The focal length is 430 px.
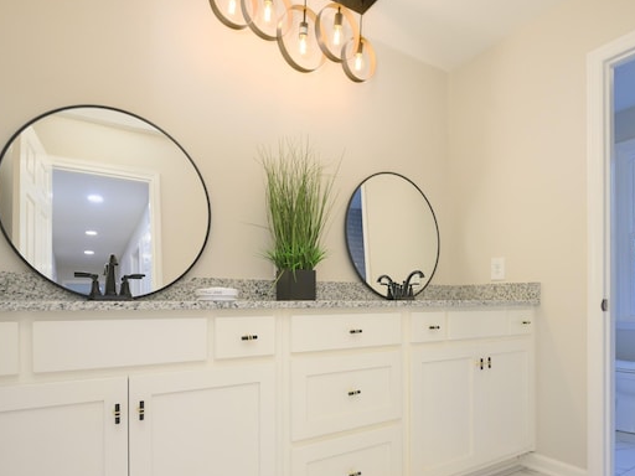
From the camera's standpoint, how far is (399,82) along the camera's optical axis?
2656mm

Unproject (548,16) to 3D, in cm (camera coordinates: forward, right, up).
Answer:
(240, 125, 120)

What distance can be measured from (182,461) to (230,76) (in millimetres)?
1623

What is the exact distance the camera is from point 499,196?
101 inches

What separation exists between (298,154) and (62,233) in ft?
3.73

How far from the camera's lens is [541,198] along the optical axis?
2365mm

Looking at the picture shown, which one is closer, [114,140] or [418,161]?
[114,140]

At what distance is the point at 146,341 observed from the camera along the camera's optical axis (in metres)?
1.28

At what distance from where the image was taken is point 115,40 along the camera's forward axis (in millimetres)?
1751

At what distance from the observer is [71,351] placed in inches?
46.1

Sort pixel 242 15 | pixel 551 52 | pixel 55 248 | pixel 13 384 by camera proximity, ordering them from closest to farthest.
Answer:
pixel 13 384, pixel 55 248, pixel 242 15, pixel 551 52

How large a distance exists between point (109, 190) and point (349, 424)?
132cm

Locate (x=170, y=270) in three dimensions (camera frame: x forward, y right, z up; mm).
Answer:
(1783, -616, -138)

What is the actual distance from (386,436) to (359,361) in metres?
0.34

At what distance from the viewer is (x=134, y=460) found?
4.03 feet

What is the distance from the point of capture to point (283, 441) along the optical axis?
1.50 meters

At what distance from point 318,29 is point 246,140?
2.35 ft

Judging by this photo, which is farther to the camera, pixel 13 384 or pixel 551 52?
pixel 551 52

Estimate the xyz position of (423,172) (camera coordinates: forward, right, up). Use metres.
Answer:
(2.74, 0.66, 0.41)

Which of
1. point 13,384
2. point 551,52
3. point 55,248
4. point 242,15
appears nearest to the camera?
point 13,384

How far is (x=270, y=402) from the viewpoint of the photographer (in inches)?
58.6

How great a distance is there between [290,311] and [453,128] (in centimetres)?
190

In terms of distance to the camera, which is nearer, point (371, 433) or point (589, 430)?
point (371, 433)
